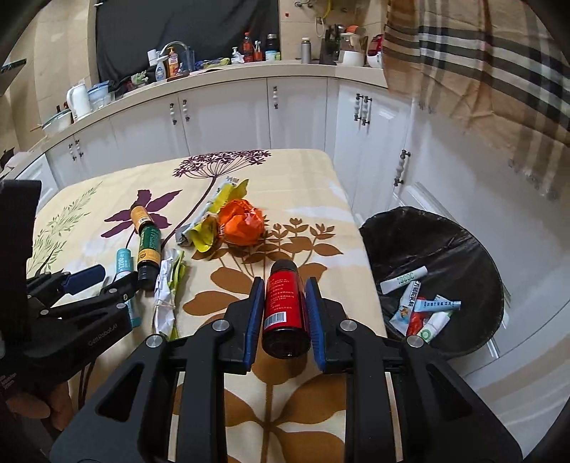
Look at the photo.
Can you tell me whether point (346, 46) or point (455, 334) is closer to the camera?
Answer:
point (455, 334)
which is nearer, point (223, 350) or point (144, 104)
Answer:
point (223, 350)
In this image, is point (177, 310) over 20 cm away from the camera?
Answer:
no
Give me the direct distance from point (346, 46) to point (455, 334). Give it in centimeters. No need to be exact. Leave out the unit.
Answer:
137
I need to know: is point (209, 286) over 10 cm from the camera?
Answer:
yes
